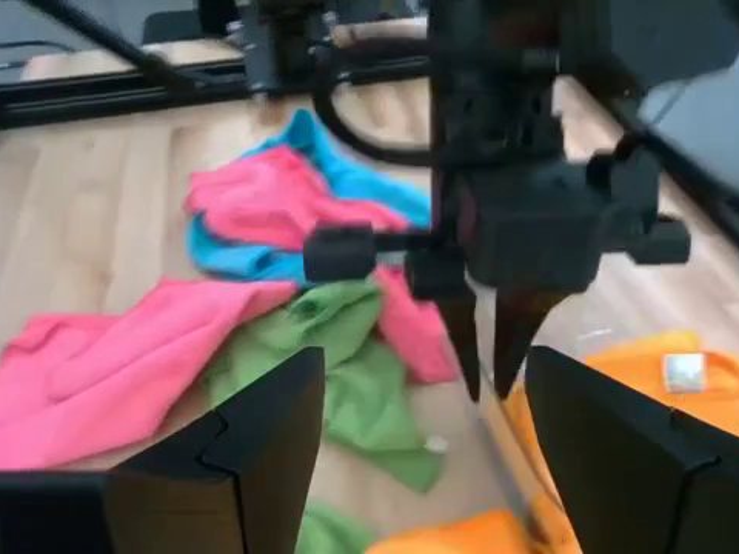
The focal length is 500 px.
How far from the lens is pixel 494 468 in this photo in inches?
13.28

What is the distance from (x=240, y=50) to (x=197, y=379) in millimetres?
513

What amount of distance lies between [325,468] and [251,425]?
291mm

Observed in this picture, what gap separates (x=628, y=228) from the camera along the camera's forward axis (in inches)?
8.69

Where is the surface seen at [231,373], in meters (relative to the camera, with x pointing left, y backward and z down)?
(0.096, -0.352, 0.067)

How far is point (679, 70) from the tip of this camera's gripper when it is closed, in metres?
0.124

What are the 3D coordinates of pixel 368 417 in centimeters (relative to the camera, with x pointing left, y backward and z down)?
(0.0, -33.0, 9.3)

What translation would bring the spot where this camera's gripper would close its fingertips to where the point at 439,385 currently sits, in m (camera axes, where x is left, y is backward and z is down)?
(-0.040, -0.269, 0.063)

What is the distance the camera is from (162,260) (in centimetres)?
46.3

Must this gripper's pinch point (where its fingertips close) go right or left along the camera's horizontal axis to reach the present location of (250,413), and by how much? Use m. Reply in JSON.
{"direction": "left", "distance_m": 0.031}

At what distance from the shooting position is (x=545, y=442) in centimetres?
9.5

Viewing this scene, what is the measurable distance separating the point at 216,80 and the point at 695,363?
23.24 inches

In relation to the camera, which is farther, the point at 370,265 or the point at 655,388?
the point at 655,388

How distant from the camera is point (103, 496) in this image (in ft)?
0.114

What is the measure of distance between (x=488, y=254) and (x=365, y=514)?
0.219 metres

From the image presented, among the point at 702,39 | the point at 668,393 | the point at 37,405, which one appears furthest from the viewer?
the point at 37,405

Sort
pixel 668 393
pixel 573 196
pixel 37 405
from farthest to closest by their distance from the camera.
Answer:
pixel 37 405
pixel 668 393
pixel 573 196

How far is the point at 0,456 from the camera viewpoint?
13.21 inches

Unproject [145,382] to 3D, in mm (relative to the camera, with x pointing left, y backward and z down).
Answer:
(149, -336, 71)

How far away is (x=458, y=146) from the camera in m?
0.217

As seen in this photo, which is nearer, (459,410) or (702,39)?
(702,39)

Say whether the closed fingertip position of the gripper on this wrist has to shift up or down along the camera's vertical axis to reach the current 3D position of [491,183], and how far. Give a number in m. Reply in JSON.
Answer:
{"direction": "up", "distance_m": 0.057}

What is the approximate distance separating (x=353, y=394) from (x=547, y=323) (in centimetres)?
18.1

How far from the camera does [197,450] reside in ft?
0.203

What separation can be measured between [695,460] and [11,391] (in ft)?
1.429

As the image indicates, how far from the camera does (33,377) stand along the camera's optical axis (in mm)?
375

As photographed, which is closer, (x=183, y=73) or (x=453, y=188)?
(x=453, y=188)
